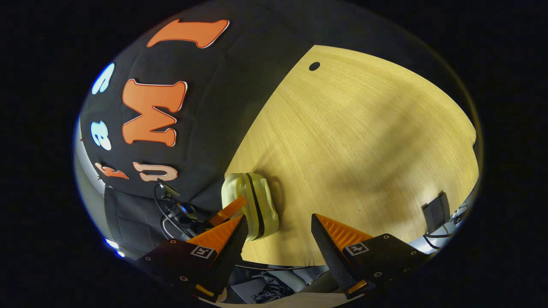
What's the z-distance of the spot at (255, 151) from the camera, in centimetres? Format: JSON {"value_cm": 64.7}
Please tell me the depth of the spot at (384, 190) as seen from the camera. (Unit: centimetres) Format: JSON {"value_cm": 20.3}
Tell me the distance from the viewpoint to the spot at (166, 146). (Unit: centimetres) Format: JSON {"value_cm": 52.7}
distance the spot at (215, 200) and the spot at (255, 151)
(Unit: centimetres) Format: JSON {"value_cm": 68.7}
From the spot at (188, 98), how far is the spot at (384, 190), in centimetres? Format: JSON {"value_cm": 68.9}
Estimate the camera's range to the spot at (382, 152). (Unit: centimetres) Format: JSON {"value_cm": 22.1}
